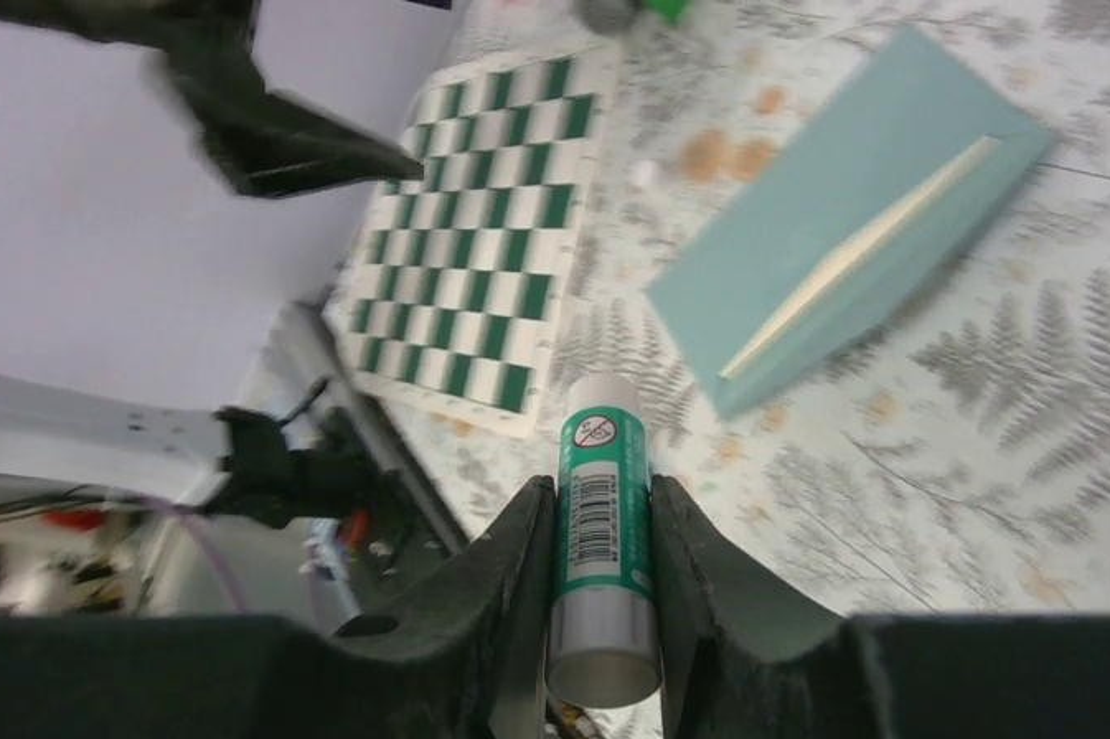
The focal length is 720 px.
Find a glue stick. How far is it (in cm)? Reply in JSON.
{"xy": [604, 667], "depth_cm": 11.0}
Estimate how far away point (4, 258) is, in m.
0.680
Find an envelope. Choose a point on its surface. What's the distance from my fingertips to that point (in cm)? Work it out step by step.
Where the fingertips would meet: at (604, 492), depth: about 14.9 cm
Envelope: at (876, 198), depth: about 39.2 cm
Ahead = object depth - fingertip depth = 39.2 - 14.9 = 24.3 cm
Right of the fingertips: about 14.8 cm
Down from the fingertips: about -13.1 cm
Distance = sqrt(ahead^2 + right^2 + down^2) = sqrt(24.3^2 + 14.8^2 + (-13.1)^2) = 31.3 cm
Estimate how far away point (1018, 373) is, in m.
0.332
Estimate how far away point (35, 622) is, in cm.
3.4
